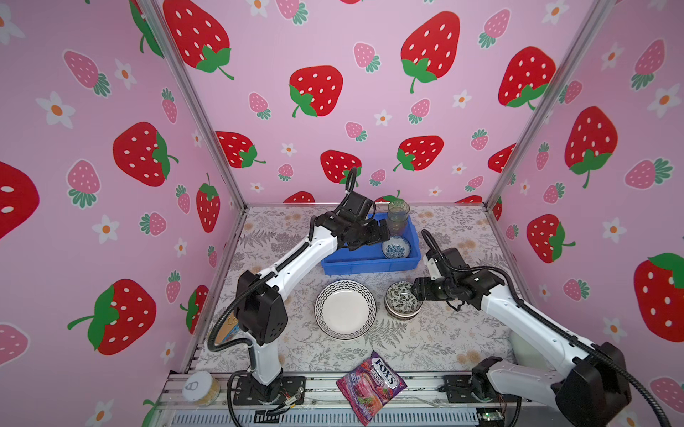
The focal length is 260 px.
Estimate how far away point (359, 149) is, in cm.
105.7
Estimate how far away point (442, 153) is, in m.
1.07
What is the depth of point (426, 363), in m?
0.81
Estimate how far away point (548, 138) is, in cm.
91.6
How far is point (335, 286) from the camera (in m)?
0.93
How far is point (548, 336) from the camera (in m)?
0.46
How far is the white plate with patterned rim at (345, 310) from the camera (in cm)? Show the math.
Endpoints: (323, 331), (367, 288)
Physical size ≈ 20.3 cm
Size in pixels = √((367 − 323)² + (331 − 288)²) = 62 px
Depth = focal length × physical size / size in pixels = 260 × 20.3 / 62 = 85.1 cm
